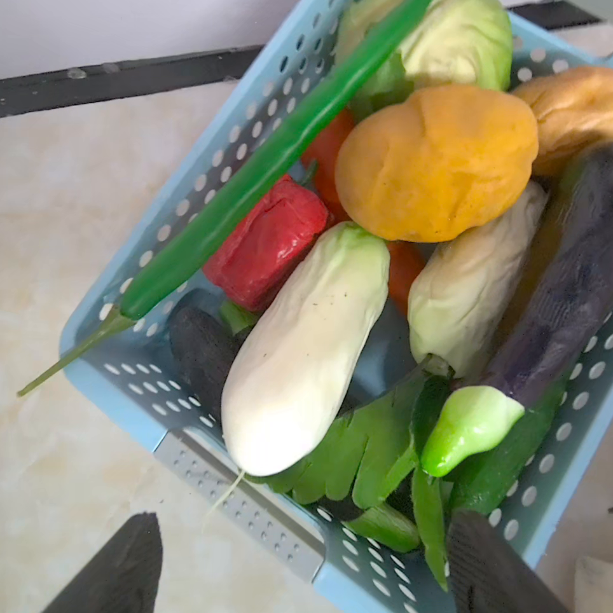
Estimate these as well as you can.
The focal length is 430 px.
Reading the picture like a line of English text, which of the red pepper at (269, 241) or the long green pepper at (176, 262) would you reach last?

the red pepper

In the camera image, if the gripper moves a little to the left, is it moving away from or toward the long green pepper at (176, 262)?

toward

